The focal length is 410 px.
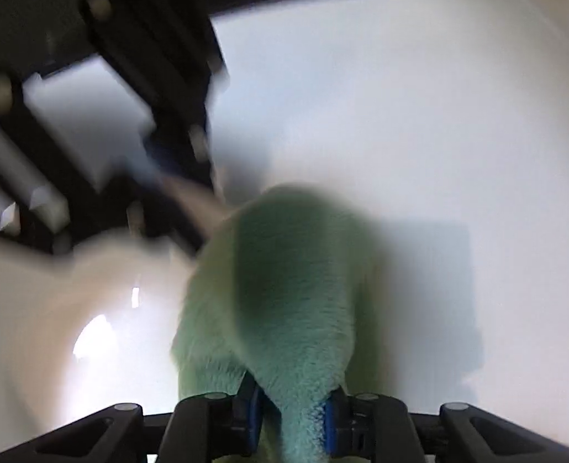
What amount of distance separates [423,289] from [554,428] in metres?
0.11

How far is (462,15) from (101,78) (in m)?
0.30

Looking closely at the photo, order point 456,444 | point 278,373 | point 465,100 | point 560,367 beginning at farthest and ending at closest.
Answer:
point 465,100 > point 560,367 > point 278,373 > point 456,444

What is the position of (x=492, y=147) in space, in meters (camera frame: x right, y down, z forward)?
(0.132, -0.058, 0.242)

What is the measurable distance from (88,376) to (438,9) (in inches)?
14.79

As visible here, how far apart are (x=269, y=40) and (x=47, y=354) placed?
243 millimetres

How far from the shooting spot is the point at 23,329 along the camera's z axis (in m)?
0.20

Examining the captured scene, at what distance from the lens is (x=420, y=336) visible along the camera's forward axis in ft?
0.63

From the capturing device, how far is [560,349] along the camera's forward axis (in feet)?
0.62

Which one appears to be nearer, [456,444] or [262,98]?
[456,444]

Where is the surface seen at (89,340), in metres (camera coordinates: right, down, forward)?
(-0.106, 0.055, 0.201)

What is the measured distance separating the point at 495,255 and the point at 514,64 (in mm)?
182

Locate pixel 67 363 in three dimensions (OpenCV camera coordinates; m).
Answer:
(-0.120, 0.067, 0.197)

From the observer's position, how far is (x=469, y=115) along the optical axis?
0.826 feet

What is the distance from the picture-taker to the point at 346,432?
89 millimetres

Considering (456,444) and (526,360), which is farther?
(526,360)

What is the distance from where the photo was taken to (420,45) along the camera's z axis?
0.918 feet

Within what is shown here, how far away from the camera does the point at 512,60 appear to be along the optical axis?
0.29 m

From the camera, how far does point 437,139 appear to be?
239 millimetres

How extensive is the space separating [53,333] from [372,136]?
0.21 meters

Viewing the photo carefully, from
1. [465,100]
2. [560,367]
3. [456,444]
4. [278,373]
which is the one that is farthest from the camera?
[465,100]

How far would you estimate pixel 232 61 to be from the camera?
0.26 meters
